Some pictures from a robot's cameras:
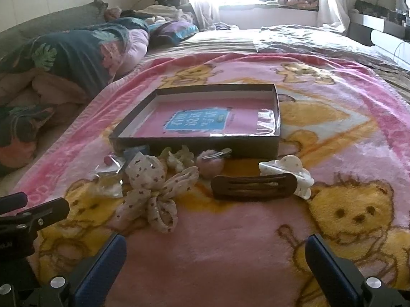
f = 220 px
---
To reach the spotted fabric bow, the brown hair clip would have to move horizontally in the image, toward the left.
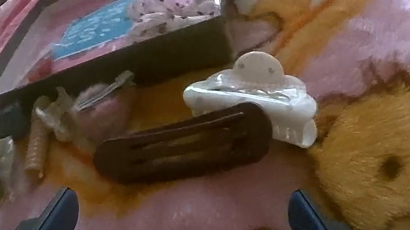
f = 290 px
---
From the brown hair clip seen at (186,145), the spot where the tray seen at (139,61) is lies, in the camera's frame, 3.4 cm left, 5.7 cm up and 5.1 cm forward.
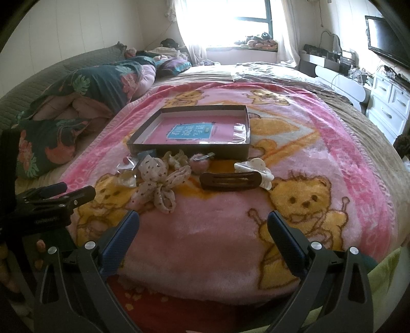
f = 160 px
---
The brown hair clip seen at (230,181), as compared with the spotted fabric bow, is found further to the right in the image.
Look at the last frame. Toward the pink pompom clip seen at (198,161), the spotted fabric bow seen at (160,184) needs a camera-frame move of 6.7 cm right, 4.3 cm up and 2.5 cm forward.
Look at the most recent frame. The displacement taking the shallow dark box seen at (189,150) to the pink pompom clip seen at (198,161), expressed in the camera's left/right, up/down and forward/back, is 2.0 cm right, 2.5 cm down and 3.8 cm back.
